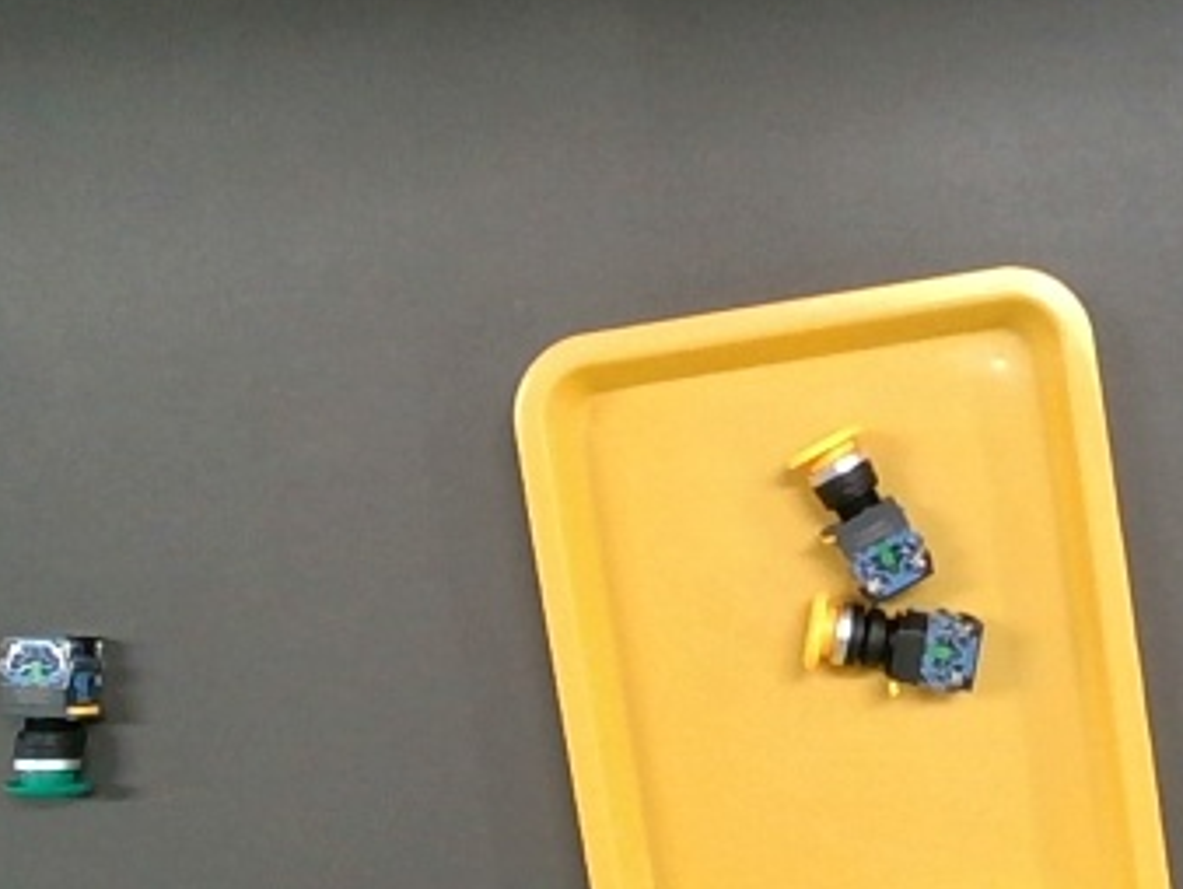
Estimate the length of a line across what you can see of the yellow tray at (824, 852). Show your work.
Real size ≈ 26.6 cm
Edge pixels: (561, 703), (1132, 616)
Size in pixels = √((1132 − 561)² + (703 − 616)²) = 578 px
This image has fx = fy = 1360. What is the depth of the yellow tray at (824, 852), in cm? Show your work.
Distance = focal length × real size ÷ size in pixels = 1360 × 26.6 ÷ 578 = 62.6 cm
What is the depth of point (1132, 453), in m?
0.636
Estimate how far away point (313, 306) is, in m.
0.650
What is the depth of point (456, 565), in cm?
65.7
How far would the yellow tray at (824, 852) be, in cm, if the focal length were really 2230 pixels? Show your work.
Distance = focal length × real size ÷ size in pixels = 2230 × 26.6 ÷ 578 = 102.6 cm
